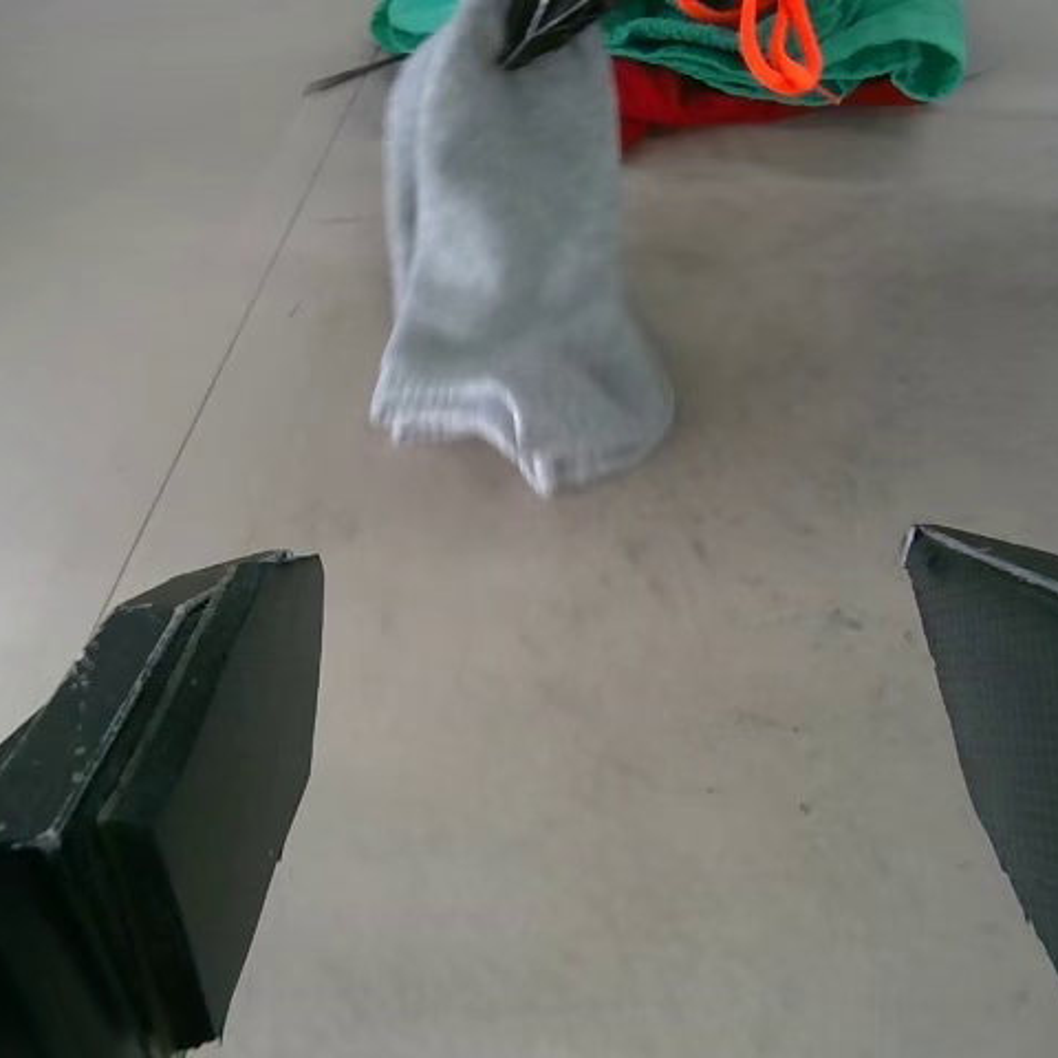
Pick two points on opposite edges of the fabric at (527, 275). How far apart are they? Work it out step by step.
Actual span ≈ 13.3 cm
Endpoints: (518, 469), (539, 59)
Span in pixels = √((539 - 518)² + (469 - 59)²) = 411 px
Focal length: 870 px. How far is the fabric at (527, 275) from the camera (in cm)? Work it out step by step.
Depth = focal length × actual span / span in pixels = 870 × 13.3 / 411 = 28.2 cm
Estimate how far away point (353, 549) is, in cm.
26.2
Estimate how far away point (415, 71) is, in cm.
29.9
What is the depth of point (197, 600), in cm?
7.6
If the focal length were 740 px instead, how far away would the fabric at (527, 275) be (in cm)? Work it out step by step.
Depth = focal length × actual span / span in pixels = 740 × 13.3 / 411 = 23.9 cm
